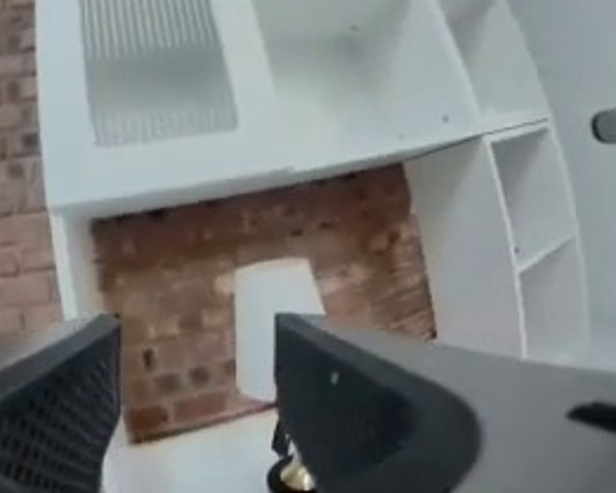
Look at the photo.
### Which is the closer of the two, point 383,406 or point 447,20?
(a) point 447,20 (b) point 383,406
(b)

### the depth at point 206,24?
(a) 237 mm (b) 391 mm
(b)

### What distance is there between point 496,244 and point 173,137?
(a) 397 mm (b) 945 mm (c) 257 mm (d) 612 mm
(d)

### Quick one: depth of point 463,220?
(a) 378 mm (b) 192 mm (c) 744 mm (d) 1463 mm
(c)

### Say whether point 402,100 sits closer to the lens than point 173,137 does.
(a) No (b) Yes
(a)

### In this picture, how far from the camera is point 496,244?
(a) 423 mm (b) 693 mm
(b)

